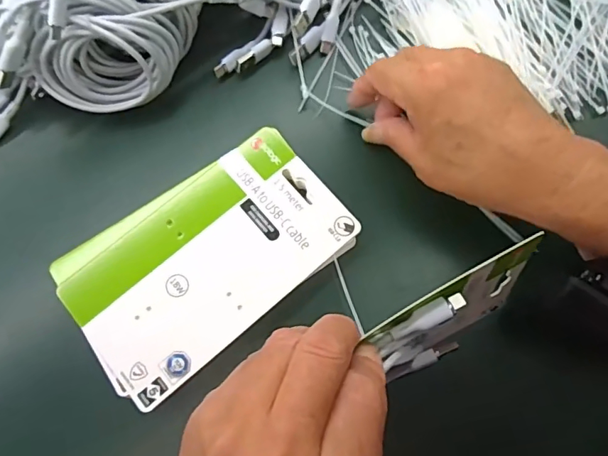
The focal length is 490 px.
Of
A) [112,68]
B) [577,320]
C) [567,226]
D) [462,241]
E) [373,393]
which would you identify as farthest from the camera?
[462,241]

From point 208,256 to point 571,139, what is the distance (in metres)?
0.225

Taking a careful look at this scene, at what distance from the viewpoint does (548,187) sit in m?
0.269

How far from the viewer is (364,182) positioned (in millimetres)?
428

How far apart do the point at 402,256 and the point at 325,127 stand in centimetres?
13.0

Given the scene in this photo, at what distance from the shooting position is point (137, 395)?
29.6 centimetres

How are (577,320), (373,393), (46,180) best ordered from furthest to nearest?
(46,180) > (577,320) > (373,393)

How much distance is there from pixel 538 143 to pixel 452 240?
6.46 inches

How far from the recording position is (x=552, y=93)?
358 mm

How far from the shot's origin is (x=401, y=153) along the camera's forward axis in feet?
1.082

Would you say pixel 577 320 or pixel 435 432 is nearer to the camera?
pixel 577 320

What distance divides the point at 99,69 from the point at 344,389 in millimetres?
279

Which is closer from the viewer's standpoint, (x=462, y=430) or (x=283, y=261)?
(x=283, y=261)

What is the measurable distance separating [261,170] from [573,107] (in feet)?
0.763

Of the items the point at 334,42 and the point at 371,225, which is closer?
the point at 334,42

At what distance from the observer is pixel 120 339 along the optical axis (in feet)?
0.998

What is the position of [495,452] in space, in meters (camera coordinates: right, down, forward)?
(0.139, 0.163, 0.364)

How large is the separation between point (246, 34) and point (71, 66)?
0.420ft

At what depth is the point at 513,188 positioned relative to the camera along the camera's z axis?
0.905 feet

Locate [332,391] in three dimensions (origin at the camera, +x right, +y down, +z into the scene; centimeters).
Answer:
(1.1, 6.2, 18.6)

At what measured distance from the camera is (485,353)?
378mm

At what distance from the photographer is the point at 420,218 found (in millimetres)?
426

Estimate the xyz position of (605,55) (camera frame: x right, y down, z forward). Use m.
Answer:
(0.226, -0.130, 0.380)
